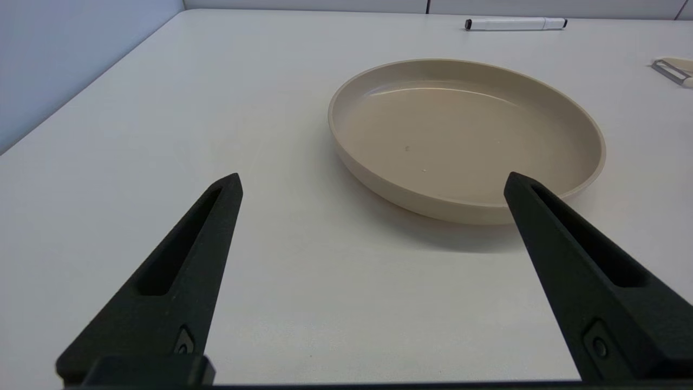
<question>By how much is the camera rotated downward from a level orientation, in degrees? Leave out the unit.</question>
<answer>43</answer>
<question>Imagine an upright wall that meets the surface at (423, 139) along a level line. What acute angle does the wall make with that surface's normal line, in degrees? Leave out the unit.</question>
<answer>2</answer>
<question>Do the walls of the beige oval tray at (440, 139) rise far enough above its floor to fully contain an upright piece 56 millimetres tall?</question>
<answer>No</answer>
